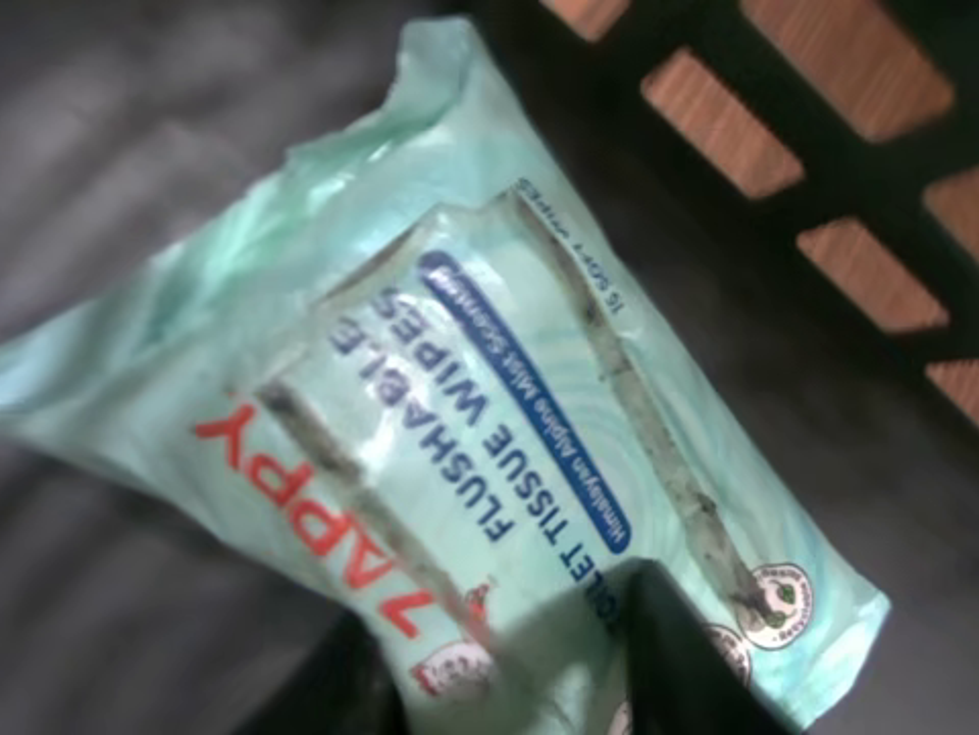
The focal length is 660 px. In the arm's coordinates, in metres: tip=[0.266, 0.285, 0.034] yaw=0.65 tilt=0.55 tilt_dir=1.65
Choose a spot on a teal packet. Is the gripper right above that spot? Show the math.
Teal packet: at (388, 376)
Spot straight below the gripper: (517, 603)
Error right in the image ≈ -0.020 m
Error up in the image ≈ 0.033 m
Image right, in the arm's axes = (cos(yaw), sin(yaw)) = (cos(0.65), sin(0.65)) = (0.796, 0.605)
Image up, in the arm's axes = (-sin(yaw), cos(yaw)) = (-0.605, 0.796)
Move = error right * image right + error up * image up = -0.020 * (0.796, 0.605) + 0.033 * (-0.605, 0.796) = (-0.036, 0.014) m
New position = tip + move = (0.266, 0.285) + (-0.036, 0.014) = (0.230, 0.299) m
Length of the move = sqrt((-0.036)^2 + 0.014^2) = 0.039 m
Lined up (within 0.02 m)? 0.039 >= 0.02, so no
